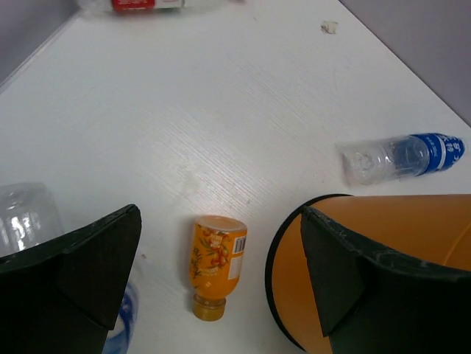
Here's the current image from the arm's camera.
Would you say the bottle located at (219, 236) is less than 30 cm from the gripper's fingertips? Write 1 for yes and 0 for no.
1
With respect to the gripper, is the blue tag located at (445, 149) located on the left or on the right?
right
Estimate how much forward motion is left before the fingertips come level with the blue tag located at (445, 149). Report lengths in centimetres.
21.4 cm
